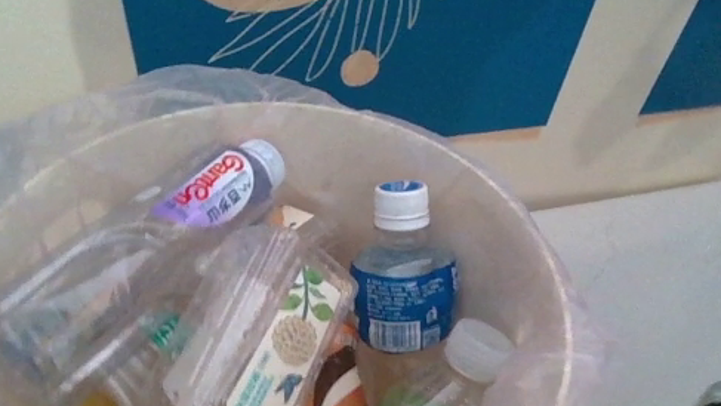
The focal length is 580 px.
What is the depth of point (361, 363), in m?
0.343
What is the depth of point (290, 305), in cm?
25.7
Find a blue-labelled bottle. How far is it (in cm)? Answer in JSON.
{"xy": [406, 276], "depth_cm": 32.0}
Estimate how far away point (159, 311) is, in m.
0.290
